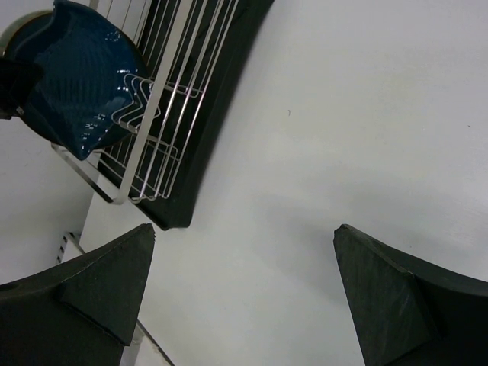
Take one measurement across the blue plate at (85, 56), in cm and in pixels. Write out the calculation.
Real size ≈ 20.2 cm
Edge pixels: (34, 129), (116, 27)
Size in pixels = √((116 − 34)² + (129 − 27)²) = 131 px
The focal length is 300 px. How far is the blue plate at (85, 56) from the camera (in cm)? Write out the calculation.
Depth = focal length × real size ÷ size in pixels = 300 × 20.2 ÷ 131 = 46.3 cm
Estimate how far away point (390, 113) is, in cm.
32.0
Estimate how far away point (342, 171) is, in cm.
34.4
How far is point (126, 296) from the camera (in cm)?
11.4
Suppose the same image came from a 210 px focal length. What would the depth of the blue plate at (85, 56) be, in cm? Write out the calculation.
Depth = focal length × real size ÷ size in pixels = 210 × 20.2 ÷ 131 = 32.4 cm
